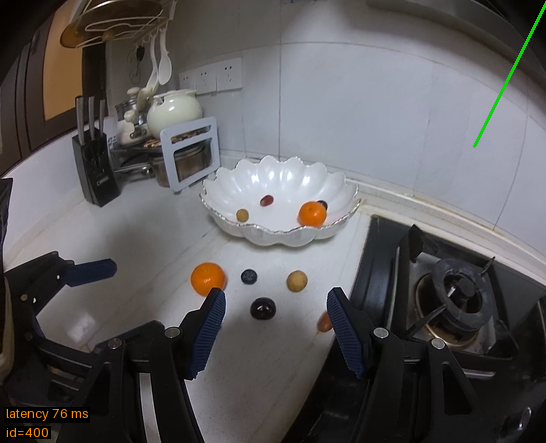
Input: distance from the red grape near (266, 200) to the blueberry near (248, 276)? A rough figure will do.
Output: ~187 mm
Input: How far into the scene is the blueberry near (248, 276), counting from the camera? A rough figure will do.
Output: ~270 mm
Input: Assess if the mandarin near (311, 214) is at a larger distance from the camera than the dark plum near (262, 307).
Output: Yes
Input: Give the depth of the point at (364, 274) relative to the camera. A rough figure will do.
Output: ~283 mm
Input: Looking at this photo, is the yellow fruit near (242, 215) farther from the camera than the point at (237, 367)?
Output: Yes
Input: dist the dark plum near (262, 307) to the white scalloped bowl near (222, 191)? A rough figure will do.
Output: ~261 mm
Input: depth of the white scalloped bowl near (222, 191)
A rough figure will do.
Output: ~403 mm
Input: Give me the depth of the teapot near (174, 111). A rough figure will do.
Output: ~415 mm
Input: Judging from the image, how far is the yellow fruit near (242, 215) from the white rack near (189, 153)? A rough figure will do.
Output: ~269 mm
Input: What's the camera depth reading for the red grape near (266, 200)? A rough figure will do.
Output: ~411 mm
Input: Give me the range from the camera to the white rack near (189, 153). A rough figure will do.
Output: ~486 mm
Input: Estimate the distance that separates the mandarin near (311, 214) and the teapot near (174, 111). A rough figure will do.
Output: ~421 mm
